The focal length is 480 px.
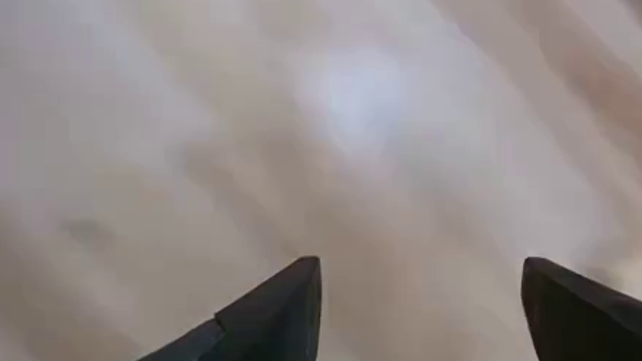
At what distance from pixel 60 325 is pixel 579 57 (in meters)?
0.257

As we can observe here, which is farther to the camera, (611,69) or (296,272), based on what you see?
(611,69)

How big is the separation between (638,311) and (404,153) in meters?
0.144

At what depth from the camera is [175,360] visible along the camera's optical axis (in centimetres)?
6.4

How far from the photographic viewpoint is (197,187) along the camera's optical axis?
0.215m

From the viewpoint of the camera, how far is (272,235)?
213 millimetres

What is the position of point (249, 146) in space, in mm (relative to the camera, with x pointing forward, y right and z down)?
(213, -30, -15)

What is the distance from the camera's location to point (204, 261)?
21.5 cm

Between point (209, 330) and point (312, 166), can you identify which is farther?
point (312, 166)

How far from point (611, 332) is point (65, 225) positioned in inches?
8.43

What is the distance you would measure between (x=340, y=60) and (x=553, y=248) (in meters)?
0.128

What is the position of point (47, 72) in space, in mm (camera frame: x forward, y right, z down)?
(218, -113, -45)

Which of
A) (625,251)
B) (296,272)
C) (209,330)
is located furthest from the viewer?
(625,251)

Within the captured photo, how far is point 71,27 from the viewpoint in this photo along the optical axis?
0.712 ft

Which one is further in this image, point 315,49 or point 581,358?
point 315,49

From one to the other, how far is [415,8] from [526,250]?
0.119 metres

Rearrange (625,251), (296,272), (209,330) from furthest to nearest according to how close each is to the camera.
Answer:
(625,251) > (296,272) > (209,330)

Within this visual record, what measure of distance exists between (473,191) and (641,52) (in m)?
0.101

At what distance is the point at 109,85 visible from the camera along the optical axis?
8.52 inches

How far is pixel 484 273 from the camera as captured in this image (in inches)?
8.17

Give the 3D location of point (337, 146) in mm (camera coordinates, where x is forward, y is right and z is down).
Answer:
(211, 8, -15)

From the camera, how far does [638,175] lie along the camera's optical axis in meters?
0.203

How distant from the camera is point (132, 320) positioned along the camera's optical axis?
0.216m
